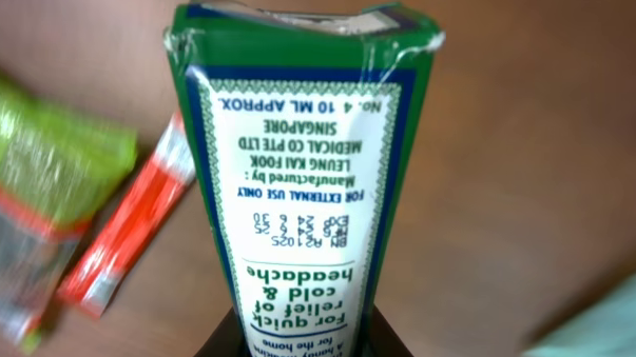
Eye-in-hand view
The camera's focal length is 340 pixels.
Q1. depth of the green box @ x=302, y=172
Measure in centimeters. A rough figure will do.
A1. About 5 centimetres

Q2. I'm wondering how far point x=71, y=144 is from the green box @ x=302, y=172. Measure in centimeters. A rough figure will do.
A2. About 23 centimetres

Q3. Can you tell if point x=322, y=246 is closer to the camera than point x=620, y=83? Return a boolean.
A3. True

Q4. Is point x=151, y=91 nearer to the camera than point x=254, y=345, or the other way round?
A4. Point x=254, y=345

